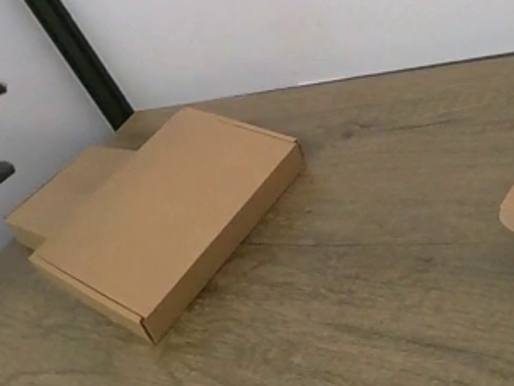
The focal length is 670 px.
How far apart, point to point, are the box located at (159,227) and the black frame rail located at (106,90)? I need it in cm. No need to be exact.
About 43 cm

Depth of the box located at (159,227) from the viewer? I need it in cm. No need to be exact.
About 54 cm

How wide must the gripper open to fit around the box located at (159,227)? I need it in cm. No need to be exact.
About 21 cm

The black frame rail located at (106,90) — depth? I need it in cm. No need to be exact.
About 91 cm

